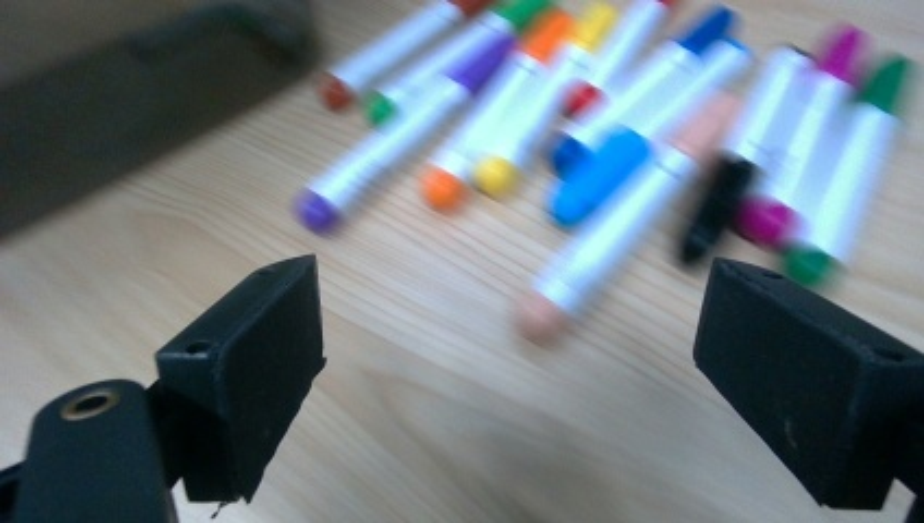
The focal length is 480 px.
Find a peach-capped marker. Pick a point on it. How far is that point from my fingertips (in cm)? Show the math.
Where the fingertips would meet: at (498, 288), depth ≈ 11.2 cm
Peach-capped marker: at (591, 256), depth ≈ 14.9 cm
Ahead = object depth − fingertip depth = 14.9 − 11.2 = 3.7 cm
Right of the fingertips ≈ 3.2 cm
Down from the fingertips ≈ -0.8 cm
Straight-line distance = √(ahead² + right² + down²) = √(3.7² + 3.2² + (-0.8)²) = 5.0 cm
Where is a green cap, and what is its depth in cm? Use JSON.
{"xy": [881, 92], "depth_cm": 18.7}
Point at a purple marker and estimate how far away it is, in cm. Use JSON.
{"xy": [332, 192], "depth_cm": 17.2}
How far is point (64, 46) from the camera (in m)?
0.272
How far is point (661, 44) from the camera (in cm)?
23.8
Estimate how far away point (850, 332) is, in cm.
6.2
